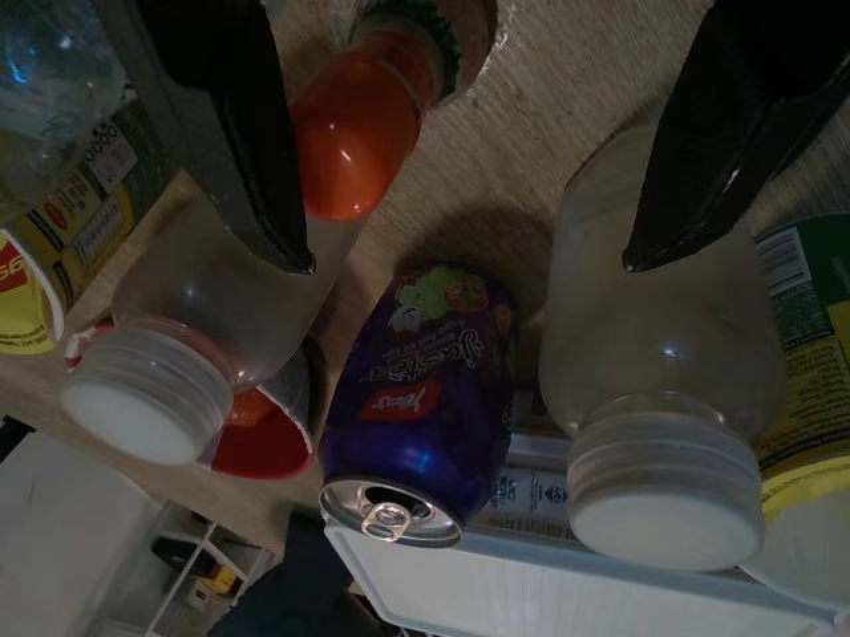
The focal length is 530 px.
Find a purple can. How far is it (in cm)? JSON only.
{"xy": [417, 430], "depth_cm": 16.2}
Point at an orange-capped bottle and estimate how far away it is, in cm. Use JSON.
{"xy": [359, 112], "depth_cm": 10.2}
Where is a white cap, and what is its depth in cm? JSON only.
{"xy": [666, 485], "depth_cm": 9.9}
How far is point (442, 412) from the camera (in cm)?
16.7
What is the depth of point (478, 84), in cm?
17.2
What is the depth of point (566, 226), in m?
0.166
